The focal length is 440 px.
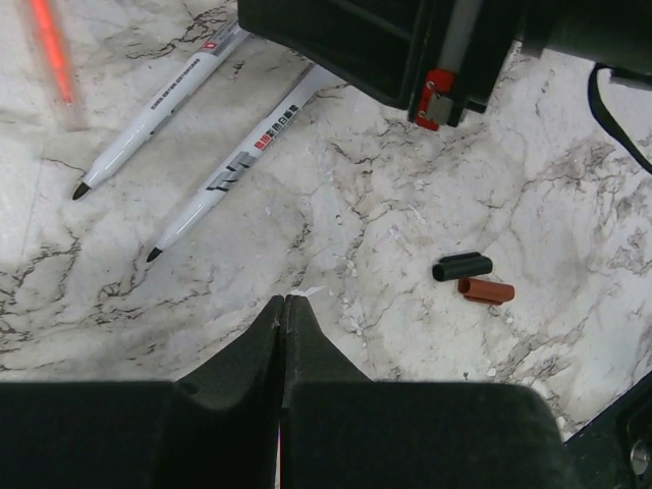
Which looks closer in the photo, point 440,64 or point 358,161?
point 440,64

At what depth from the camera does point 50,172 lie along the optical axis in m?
0.161

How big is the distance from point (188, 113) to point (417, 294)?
0.517 ft

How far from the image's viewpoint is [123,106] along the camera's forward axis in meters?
0.175

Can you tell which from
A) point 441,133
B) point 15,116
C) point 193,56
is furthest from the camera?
point 441,133

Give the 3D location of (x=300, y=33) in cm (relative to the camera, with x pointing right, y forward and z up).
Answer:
(-1.0, 16.1, 7.7)

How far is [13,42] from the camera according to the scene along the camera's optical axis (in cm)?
15.5

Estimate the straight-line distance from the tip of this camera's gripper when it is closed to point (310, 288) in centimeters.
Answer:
7.2

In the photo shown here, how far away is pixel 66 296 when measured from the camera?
16.3 cm

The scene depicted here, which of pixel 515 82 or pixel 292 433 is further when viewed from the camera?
pixel 515 82

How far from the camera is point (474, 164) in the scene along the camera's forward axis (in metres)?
0.287

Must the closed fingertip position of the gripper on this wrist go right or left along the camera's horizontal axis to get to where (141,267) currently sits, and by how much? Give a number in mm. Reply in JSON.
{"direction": "left", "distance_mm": 62}

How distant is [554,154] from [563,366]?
0.522 feet

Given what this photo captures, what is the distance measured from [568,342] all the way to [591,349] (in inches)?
1.28

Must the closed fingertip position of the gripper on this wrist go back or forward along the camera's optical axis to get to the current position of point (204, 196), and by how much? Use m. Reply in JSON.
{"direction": "forward", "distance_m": 0.044}

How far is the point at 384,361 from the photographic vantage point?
245mm

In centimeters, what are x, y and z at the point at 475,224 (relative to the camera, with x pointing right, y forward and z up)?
(9.5, 28.7, 1.3)

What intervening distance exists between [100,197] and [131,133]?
0.029 metres

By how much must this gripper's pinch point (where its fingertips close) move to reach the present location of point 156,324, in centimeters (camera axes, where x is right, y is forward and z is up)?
(-5.7, 3.2, -1.3)

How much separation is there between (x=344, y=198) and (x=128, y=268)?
0.112 meters

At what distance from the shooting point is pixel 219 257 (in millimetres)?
196

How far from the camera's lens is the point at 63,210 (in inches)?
6.41

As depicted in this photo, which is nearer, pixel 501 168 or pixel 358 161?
pixel 358 161

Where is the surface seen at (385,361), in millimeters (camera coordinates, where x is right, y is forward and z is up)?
(33, 246, -65)

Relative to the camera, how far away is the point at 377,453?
0.100 feet

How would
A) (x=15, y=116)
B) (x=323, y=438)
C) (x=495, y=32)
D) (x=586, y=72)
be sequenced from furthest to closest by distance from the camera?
(x=586, y=72) → (x=15, y=116) → (x=495, y=32) → (x=323, y=438)

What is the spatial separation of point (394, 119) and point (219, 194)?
0.373 ft
